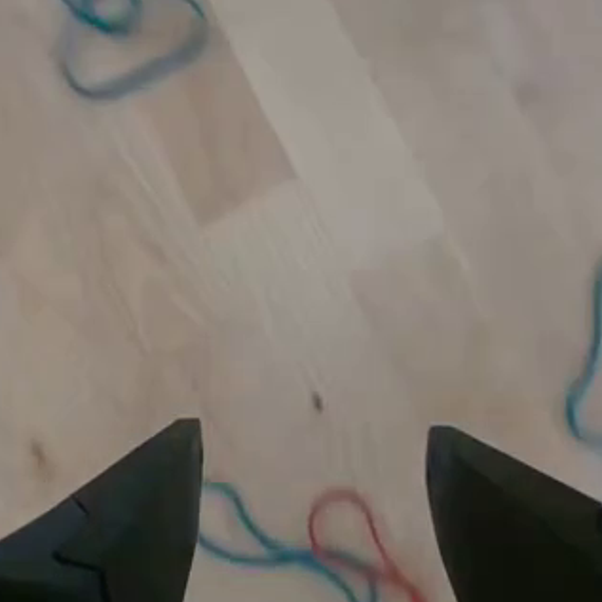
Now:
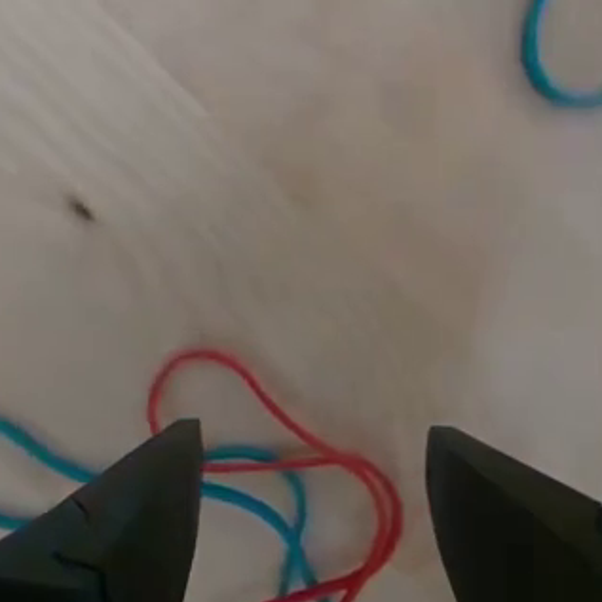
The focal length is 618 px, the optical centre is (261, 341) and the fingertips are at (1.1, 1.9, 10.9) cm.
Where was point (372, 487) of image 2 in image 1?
out of view
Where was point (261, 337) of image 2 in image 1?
[382, 494]
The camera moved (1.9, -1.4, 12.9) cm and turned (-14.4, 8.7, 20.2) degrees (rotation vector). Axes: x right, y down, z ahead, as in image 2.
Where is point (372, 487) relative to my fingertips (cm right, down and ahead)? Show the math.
Same point in image 1: out of view, so can't triangulate
Depth by eye ≈ 15.3 cm
Right of the camera = (x - centre x) × depth / focal length = (372 - 261) × 15.3 / 618 = 2.7 cm
Down from the camera = (y - centre y) × depth / focal length = (487 - 341) × 15.3 / 618 = 3.6 cm
From the fingertips = (right, down, depth) - fingertips = (2.7, 3.6, 15.3) - (1.1, 1.9, 10.9) = (1.6, 1.7, 4.4) cm
Is that point where the fingertips would close? no
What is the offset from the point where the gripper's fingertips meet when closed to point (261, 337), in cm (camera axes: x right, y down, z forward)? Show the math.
Same point in image 1: (382, 494)
Lens distortion: small
With the camera's turn undone = (382, 494) rotated by (14.4, -8.7, -20.2) degrees = (303, 304)
Disparity in x = 303 - 261 = 42 px
Pixels from centre = 303 - 261 = 42 px
Depth = (focal length × move right - pixels from centre × move ahead) / disparity = (618 × 1.9 - 42 × 12.9) / 42 = (1174.2 - 541.8) / 42 = 632.4 / 42 = 15.1 cm
Right of the camera = (x - centre x) × depth / focal length = (261 - 261) × 15.1 / 618 = 0.0 cm
Down from the camera = (y - centre y) × depth / focal length = (337 - 341) × 15.1 / 618 = -0.1 cm
From the fingertips = (right, down, depth) - fingertips = (0.0, -0.1, 15.1) - (1.1, 1.9, 10.9) = (-1.1, -2.0, 4.2) cm
Is that point where the fingertips would close? no
